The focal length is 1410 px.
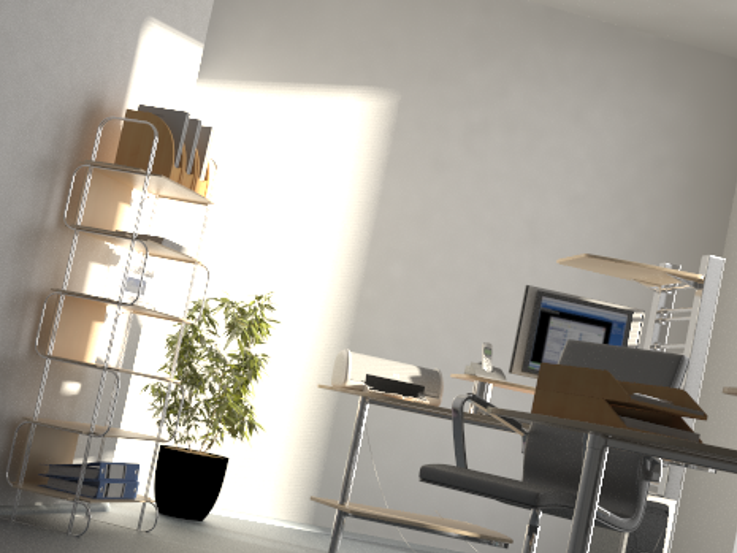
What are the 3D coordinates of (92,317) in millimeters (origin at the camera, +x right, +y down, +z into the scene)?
(-1112, 168, 5758)

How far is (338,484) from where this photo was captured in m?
7.26

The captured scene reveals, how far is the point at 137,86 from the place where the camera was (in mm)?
5934

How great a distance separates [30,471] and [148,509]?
1.26 metres

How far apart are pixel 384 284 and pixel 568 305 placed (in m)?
1.69

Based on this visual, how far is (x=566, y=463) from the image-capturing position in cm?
460

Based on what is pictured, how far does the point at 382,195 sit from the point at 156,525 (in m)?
2.21

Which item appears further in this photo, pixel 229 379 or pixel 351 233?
pixel 351 233

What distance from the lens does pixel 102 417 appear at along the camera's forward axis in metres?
6.12

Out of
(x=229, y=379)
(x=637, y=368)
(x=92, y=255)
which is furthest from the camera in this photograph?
(x=229, y=379)

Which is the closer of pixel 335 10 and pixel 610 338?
pixel 610 338

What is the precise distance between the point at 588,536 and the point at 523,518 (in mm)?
4702

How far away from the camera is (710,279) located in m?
5.68

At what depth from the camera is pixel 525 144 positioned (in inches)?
297

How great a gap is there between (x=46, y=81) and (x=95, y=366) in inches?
42.0

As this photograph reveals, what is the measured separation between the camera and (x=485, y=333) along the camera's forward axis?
7437mm

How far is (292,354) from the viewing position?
23.8 feet

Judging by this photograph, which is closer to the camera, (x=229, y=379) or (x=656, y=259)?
(x=229, y=379)

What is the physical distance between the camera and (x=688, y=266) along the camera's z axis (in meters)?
7.65

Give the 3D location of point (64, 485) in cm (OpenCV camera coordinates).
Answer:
(-116, 80, 541)

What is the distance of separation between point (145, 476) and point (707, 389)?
300cm

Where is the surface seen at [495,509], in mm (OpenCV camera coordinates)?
(672, 1235, 7390)

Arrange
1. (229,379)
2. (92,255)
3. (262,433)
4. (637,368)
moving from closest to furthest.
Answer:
1. (637,368)
2. (92,255)
3. (229,379)
4. (262,433)
